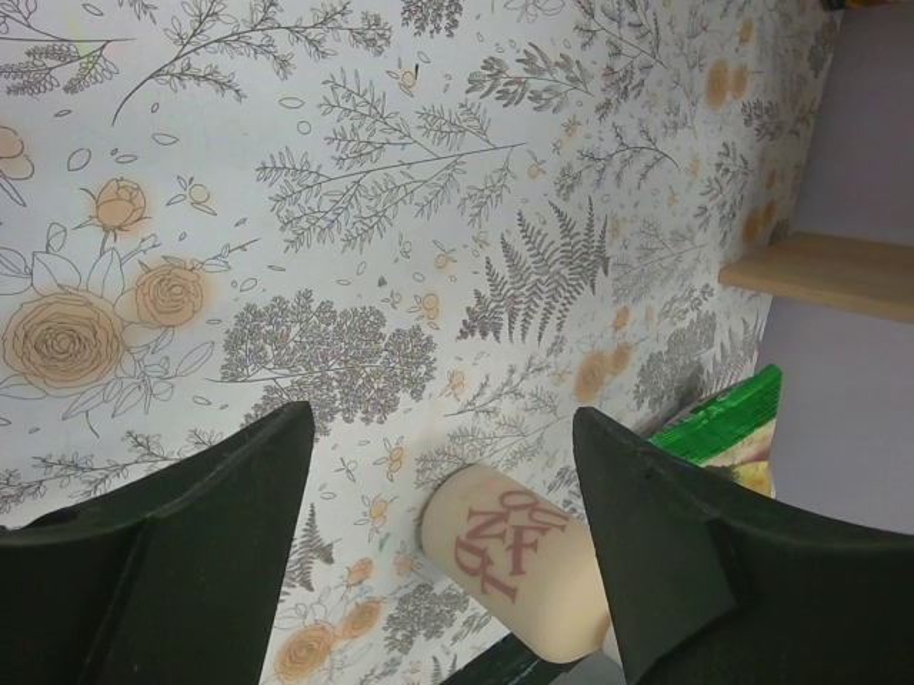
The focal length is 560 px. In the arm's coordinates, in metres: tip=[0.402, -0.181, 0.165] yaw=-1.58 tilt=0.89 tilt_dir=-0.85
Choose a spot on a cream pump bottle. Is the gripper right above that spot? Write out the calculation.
Cream pump bottle: at (521, 555)
Spot straight below the gripper: (227, 309)
Offset right in the picture ≈ 0.118 m
Offset up in the picture ≈ -0.149 m
Picture right, in the arm's axes = (cos(yaw), sin(yaw)) = (cos(-1.58), sin(-1.58)) = (-0.009, -1.000)
Picture up, in the arm's axes = (-sin(yaw), cos(yaw)) = (1.000, -0.009)
Move = offset right × picture right + offset up × picture up = 0.118 × (-0.009, -1.000) + (-0.149) × (1.000, -0.009) = (-0.150, -0.117) m
Goal = tip + move = (0.402, -0.181) + (-0.150, -0.117) = (0.252, -0.298) m
Distance to move = √((-0.150)² + (-0.117)²) = 0.190 m
Lined up (within 0.02 m)? 0.190 ≥ 0.02, so no
